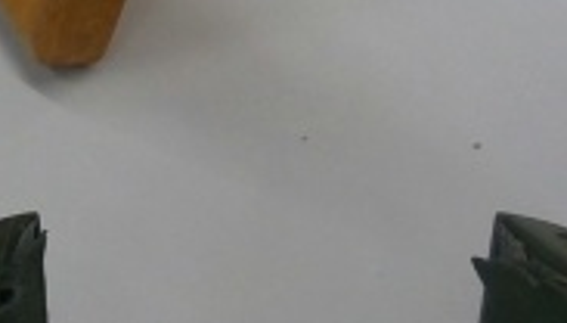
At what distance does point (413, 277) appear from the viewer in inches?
6.70

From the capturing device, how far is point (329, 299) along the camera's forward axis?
0.536ft

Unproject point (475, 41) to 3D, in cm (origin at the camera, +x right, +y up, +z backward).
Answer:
(6.0, 3.8, -22.8)

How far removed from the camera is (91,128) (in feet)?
0.610

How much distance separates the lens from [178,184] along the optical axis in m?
0.178

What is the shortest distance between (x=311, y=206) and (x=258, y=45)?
0.062m

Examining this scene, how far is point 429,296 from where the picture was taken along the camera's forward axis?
0.549 ft

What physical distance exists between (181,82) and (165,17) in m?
0.029

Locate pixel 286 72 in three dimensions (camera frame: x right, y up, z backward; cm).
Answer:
(0.0, 2.6, -20.9)

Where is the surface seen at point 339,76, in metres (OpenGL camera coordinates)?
(0.016, 0.025, -0.210)

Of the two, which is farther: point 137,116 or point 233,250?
point 137,116

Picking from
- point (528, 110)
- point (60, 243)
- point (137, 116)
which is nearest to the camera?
point (60, 243)

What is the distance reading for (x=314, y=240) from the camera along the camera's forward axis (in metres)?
0.173

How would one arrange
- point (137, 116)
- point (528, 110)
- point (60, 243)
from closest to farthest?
1. point (60, 243)
2. point (137, 116)
3. point (528, 110)

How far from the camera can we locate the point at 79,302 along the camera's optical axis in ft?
0.503

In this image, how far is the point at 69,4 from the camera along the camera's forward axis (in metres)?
0.181

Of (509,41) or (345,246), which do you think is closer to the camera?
(345,246)

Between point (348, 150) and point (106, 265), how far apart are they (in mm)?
75

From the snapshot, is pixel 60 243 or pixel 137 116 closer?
pixel 60 243

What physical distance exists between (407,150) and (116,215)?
0.083 meters

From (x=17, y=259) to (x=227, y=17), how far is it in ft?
0.494

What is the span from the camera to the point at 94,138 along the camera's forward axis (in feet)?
0.604

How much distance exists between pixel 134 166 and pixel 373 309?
0.238 ft
